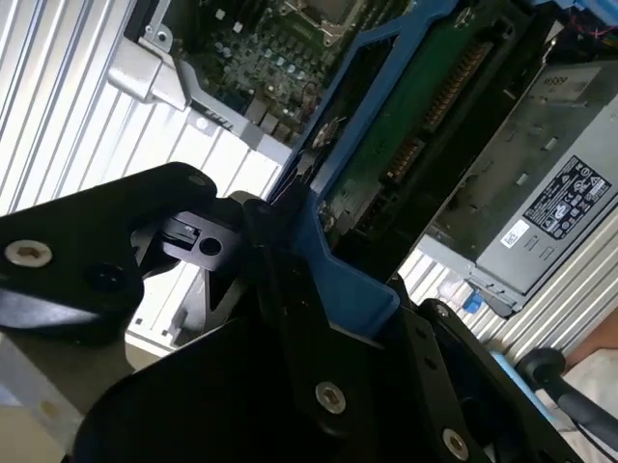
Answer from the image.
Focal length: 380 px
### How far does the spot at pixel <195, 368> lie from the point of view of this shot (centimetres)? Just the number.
6.8

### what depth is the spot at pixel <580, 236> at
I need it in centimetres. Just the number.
34.6

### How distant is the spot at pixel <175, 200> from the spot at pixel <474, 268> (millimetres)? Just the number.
315

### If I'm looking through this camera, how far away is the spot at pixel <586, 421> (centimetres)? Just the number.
52.7

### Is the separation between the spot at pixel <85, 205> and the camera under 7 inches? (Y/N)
Y.

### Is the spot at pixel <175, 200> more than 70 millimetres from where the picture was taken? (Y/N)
Y.

